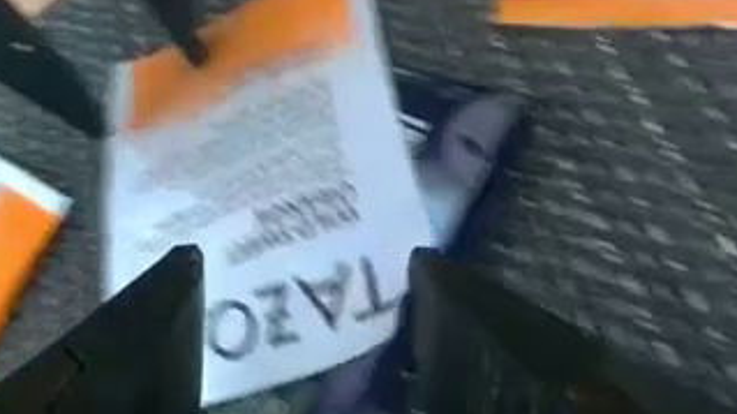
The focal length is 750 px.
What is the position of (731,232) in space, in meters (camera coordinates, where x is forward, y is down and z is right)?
(0.114, 0.003, 0.050)

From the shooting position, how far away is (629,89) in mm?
126

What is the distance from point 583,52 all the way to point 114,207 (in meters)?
0.096

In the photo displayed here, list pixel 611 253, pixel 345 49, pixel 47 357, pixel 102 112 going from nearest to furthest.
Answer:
1. pixel 47 357
2. pixel 611 253
3. pixel 345 49
4. pixel 102 112

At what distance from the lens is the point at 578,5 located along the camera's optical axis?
0.132 meters

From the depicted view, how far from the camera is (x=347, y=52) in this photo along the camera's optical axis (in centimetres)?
14.5

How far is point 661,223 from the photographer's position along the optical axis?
11.8cm

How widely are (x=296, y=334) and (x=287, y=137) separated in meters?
0.037

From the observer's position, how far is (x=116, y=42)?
6.93 inches

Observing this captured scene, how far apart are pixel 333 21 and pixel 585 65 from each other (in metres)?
0.049

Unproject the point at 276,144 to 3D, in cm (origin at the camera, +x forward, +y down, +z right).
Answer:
(14.2, -1.2, -1.8)

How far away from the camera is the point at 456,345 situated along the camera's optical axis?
0.323ft

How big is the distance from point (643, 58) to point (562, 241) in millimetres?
32

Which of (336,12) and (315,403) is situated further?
(336,12)

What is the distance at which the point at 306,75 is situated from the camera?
0.479 ft

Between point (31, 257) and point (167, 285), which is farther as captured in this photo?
point (31, 257)

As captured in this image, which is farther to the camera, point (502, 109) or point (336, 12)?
point (336, 12)

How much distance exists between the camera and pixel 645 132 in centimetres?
12.3

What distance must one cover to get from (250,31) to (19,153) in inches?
2.78

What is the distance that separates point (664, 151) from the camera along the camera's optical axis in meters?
0.121

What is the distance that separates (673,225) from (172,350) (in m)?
0.077

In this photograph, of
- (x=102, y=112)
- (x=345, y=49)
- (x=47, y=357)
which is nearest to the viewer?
(x=47, y=357)

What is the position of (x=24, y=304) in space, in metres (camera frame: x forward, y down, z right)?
(0.162, 0.022, -0.078)
